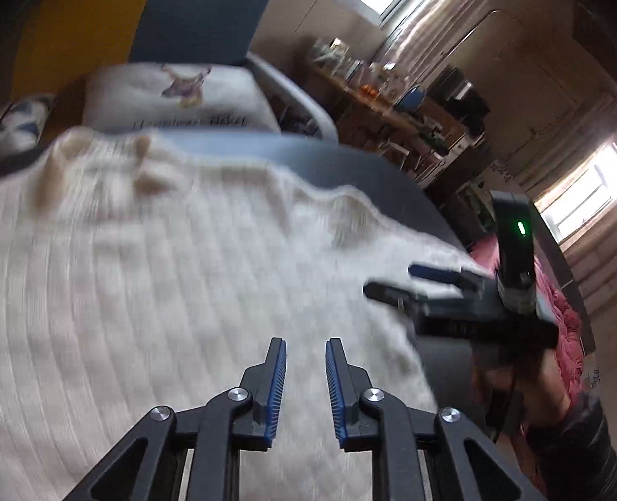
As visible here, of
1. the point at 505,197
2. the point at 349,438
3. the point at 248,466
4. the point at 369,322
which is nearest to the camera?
the point at 349,438

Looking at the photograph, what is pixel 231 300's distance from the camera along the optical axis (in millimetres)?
154

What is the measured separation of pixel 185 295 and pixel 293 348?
0.075 meters

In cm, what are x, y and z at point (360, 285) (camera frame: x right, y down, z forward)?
(4.5, 3.0, 22.1)

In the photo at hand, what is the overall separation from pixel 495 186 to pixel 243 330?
3.028 m

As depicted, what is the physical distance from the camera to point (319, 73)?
2.962 ft

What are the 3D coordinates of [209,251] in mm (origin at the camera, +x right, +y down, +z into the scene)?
(-68, 0, 168)

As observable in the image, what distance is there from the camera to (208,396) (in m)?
0.111

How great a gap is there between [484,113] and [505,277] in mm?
2698

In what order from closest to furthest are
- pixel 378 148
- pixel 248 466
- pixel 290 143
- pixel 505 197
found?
pixel 248 466, pixel 505 197, pixel 290 143, pixel 378 148

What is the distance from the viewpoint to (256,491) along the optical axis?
86 mm

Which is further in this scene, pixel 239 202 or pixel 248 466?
pixel 239 202

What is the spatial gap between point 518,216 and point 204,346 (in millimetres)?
202

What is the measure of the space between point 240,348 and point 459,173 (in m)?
2.903

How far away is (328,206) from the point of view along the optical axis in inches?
10.25

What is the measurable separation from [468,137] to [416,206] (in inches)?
73.92

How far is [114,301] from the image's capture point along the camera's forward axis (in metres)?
0.113

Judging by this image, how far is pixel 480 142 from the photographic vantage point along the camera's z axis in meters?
2.028

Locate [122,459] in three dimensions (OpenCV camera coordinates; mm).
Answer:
(-50, 54, 36)

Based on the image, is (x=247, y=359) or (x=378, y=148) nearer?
(x=247, y=359)

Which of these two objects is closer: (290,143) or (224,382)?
(224,382)

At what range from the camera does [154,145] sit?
0.188 meters

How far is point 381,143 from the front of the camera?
3.531 ft
